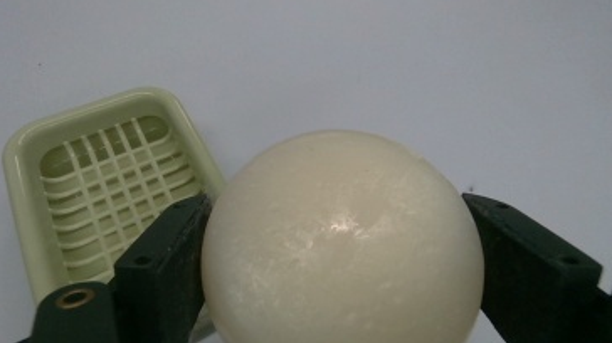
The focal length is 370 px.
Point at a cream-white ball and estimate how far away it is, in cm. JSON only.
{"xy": [343, 261], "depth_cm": 7.2}
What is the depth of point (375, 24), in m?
0.29
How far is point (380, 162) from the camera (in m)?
0.08
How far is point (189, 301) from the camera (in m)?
0.08
